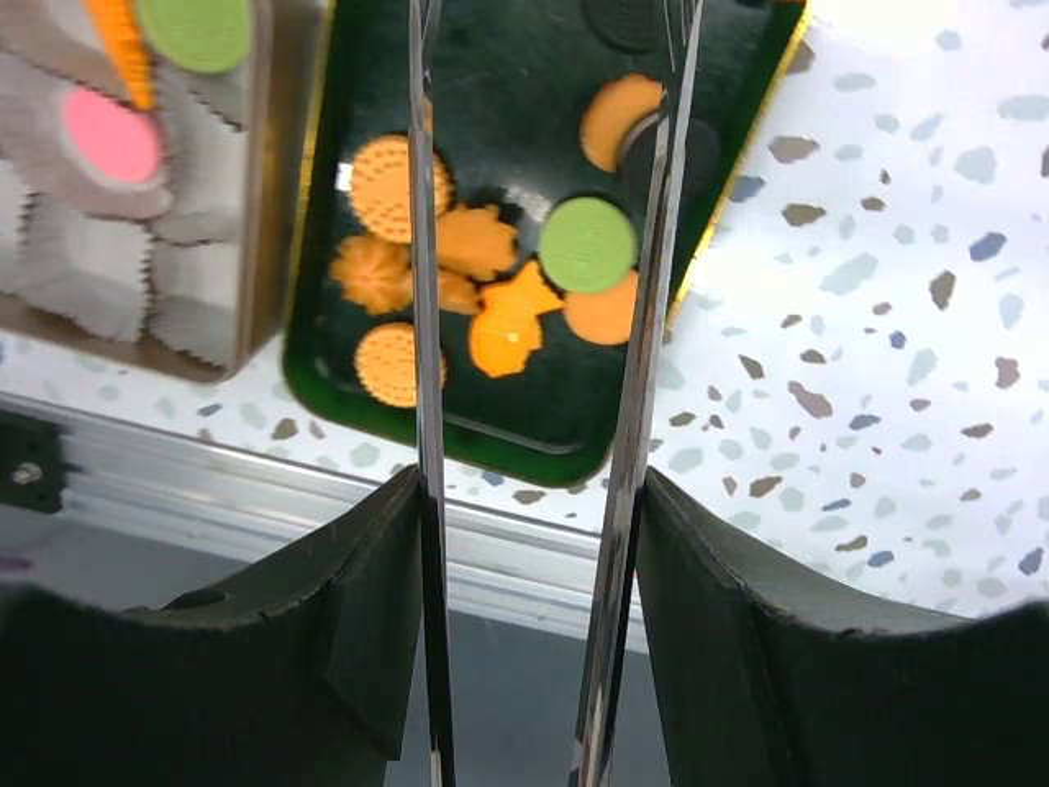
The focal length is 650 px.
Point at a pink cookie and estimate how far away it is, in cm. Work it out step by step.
Pixel: (115, 138)
Opposite edges: (63, 114), (159, 163)
Span in pixels = √((159 - 63)² + (163 - 114)²) = 108 px
Actual span ≈ 4.8 cm
Depth = focal length · actual span / span in pixels = 650 · 4.8 / 108 = 28.9 cm
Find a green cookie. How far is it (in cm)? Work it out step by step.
Pixel: (587, 238)
Opposite edges: (586, 197), (586, 292)
Span in pixels = 292 - 197 = 95 px
Actual span ≈ 4.3 cm
Depth = focal length · actual span / span in pixels = 650 · 4.3 / 95 = 29.4 cm
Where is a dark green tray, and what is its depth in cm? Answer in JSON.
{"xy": [522, 66], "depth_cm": 27.7}
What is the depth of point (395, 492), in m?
0.123
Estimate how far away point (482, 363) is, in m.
0.330
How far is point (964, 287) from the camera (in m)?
0.312
